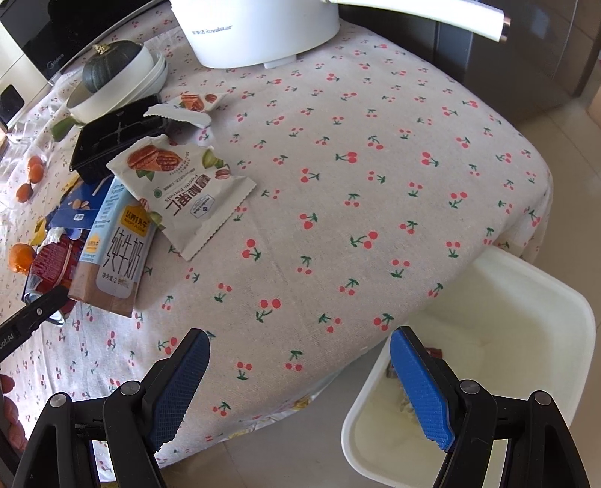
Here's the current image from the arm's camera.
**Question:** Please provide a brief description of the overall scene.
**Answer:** A table covered with a patterned cloth holds a white appliance with a long handle, along with bowls and packaged food items gathered towards the left. A pale open bin stands on the tiled floor beside the table. Two gripper fingers with blue pads extend into the view from the bottom.

**Question:** Of the point at (311, 65) and the white bin at (533, 300), which one is farther from the camera? Answer in a sentence.
**Answer:** Out of the white bin at (533, 300) and the point at (311, 65), the one further from the camera is the point at (311, 65).

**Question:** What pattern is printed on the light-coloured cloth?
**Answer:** Red cherries

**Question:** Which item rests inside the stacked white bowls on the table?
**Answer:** A dark green, pumpkin-like object

